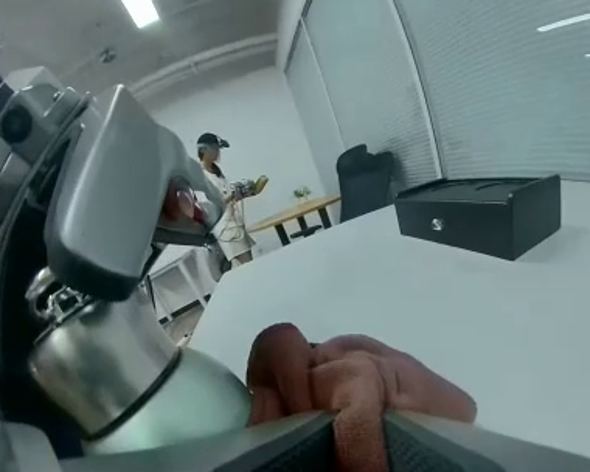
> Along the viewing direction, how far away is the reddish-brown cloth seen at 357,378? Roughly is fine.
Around 97 millimetres.
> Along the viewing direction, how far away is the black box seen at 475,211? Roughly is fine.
Around 235 millimetres.
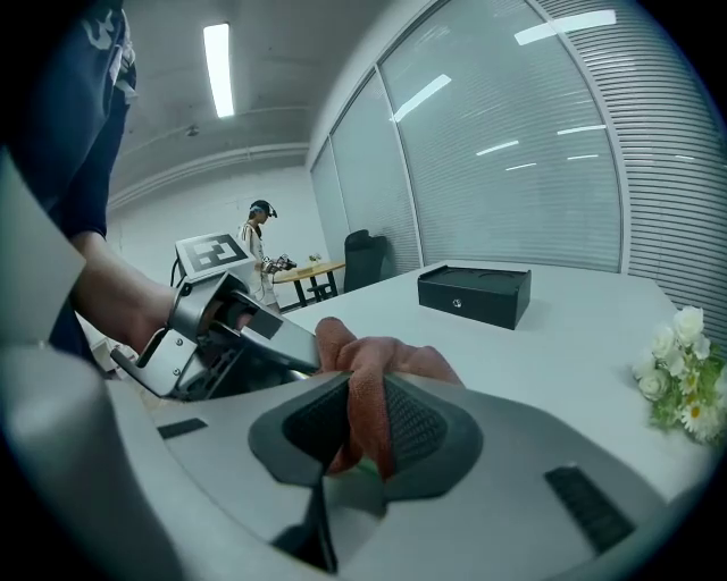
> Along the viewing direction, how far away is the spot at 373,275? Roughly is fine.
Around 1528 millimetres.
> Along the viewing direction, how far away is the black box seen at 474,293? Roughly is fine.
Around 312 millimetres.
